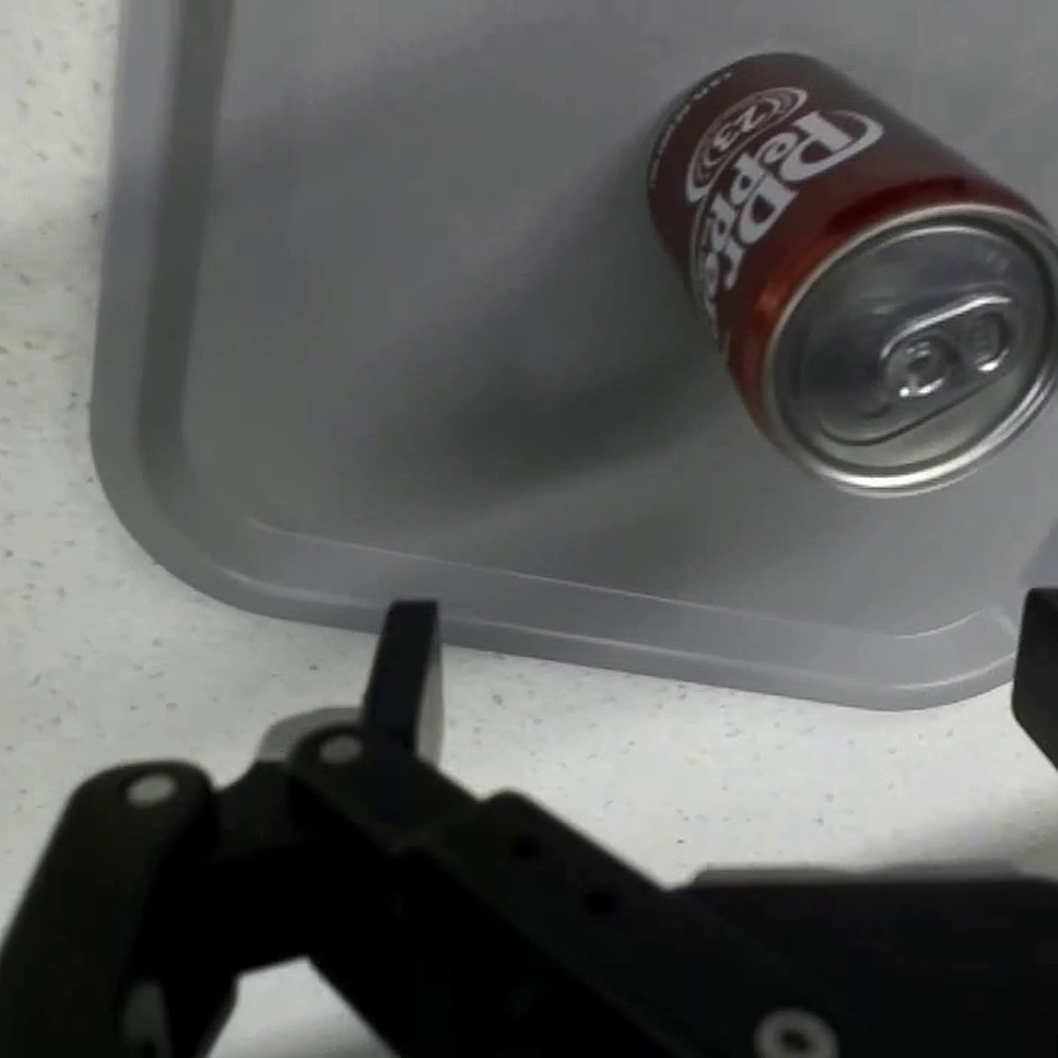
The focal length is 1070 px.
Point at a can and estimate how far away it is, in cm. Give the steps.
Pixel: (880, 281)
Opposite edges: (752, 416), (940, 142)
Size in pixels = √((940 - 752)² + (416 - 142)²) = 332 px
Real size ≈ 5.5 cm
Depth = focal length × real size / size in pixels = 1070 × 5.5 / 332 = 17.7 cm
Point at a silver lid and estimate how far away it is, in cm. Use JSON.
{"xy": [926, 343], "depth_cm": 17.9}
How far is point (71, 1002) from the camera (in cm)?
7.9
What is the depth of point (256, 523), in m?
0.31
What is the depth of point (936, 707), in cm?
38.6
